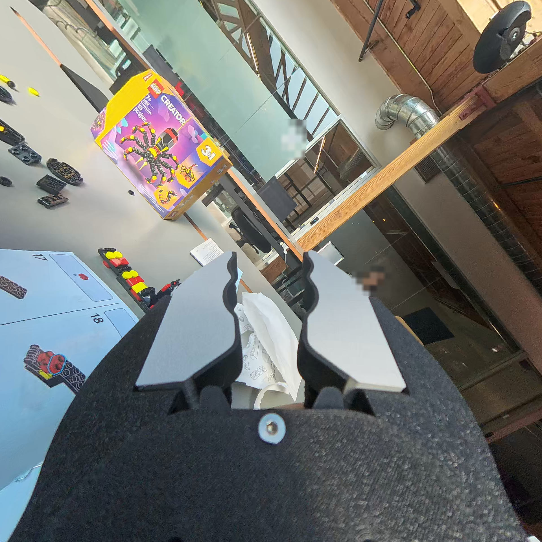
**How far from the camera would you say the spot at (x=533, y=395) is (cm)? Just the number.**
396.6

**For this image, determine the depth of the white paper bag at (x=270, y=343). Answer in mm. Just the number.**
278

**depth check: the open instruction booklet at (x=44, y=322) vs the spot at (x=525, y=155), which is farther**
spot at (x=525, y=155)

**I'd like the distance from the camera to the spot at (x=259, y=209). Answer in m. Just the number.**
1.692

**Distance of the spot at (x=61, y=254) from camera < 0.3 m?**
Yes

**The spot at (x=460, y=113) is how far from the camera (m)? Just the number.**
2.147

